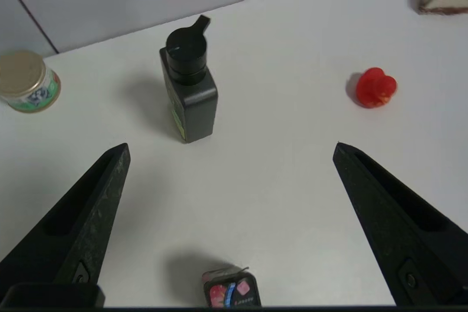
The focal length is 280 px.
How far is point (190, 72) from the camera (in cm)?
22.8
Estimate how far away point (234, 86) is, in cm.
37.3
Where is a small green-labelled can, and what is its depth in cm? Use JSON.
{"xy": [23, 80], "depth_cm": 31.6}
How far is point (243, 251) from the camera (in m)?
0.307
